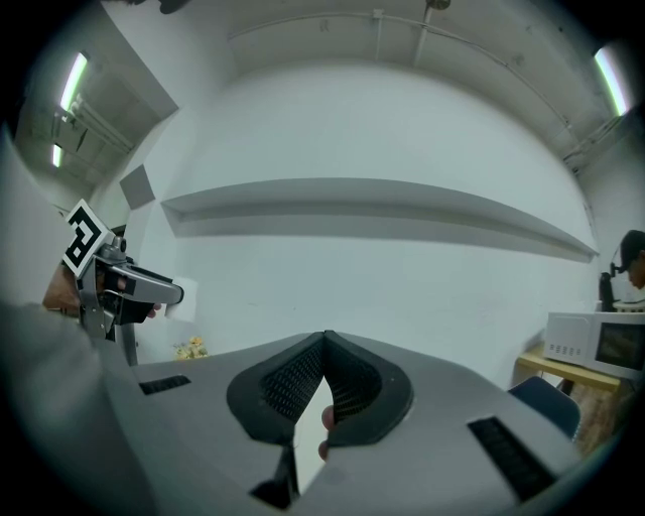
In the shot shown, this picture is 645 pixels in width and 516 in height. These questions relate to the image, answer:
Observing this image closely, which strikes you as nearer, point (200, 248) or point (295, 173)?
point (295, 173)

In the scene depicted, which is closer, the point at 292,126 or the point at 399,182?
the point at 399,182

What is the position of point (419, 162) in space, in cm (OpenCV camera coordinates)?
(34.1, -33.9, 43.4)

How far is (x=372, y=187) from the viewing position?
482mm

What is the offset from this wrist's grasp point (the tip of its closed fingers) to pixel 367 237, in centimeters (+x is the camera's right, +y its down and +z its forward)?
(17.4, -13.3, 45.6)

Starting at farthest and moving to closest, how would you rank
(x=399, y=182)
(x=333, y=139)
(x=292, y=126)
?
(x=292, y=126)
(x=333, y=139)
(x=399, y=182)

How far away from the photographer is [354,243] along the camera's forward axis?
56.3 centimetres

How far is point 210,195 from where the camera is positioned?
0.527 m

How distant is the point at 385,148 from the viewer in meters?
0.455

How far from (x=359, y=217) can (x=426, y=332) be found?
518 mm

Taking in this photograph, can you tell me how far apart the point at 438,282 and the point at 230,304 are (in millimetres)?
847

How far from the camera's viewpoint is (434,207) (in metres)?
0.536

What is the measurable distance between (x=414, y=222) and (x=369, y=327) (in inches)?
17.57

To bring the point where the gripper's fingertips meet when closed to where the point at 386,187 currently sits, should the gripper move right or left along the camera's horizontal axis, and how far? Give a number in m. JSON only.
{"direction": "right", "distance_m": 0.221}

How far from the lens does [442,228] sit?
540 millimetres

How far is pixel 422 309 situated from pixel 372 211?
0.429m

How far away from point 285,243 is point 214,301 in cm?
41.6

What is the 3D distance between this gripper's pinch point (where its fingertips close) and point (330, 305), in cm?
44.3

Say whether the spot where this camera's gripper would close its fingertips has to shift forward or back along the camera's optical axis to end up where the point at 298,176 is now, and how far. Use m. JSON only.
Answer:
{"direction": "forward", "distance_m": 0.350}

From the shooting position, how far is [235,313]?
1.825 ft

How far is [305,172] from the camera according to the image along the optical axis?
17.98 inches

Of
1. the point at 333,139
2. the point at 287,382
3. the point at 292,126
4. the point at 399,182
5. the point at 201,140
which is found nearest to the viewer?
the point at 287,382

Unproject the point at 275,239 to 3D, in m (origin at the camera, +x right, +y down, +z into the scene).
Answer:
(-0.192, -0.076, 0.593)

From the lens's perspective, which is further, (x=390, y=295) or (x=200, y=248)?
(x=200, y=248)

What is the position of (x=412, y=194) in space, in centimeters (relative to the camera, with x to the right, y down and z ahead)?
(32.3, -23.3, 48.2)

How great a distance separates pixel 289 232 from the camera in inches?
23.34

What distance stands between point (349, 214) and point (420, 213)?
1.002 ft
